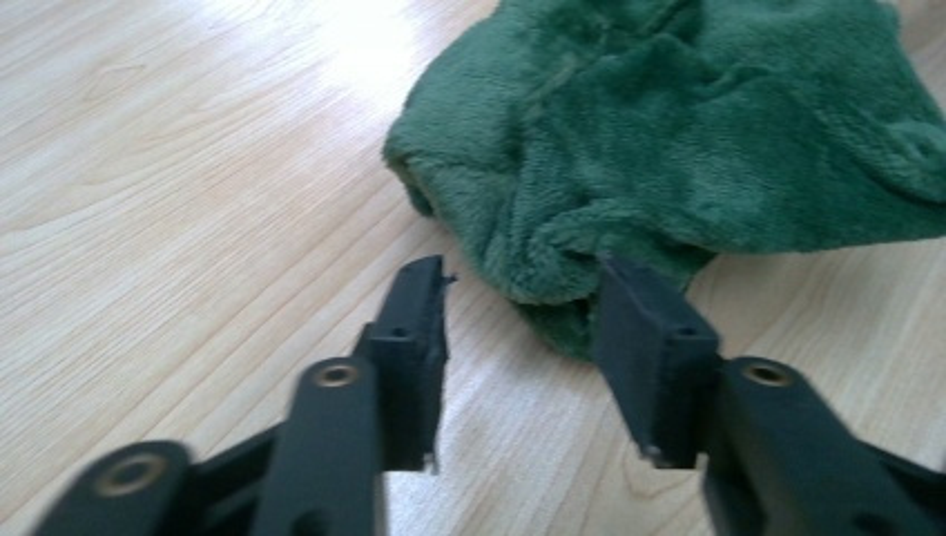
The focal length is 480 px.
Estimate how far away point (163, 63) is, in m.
0.24
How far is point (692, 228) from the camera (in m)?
0.12
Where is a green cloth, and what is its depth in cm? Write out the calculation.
Position in the image: (665, 132)
Opposite edges: (436, 216), (905, 56)
Size in pixels = √((905 − 436)² + (216 − 56)²) = 496 px
True size ≈ 12.9 cm
Depth = focal length × true size ÷ size in pixels = 480 × 12.9 ÷ 496 = 12.5 cm
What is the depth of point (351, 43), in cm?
23.5
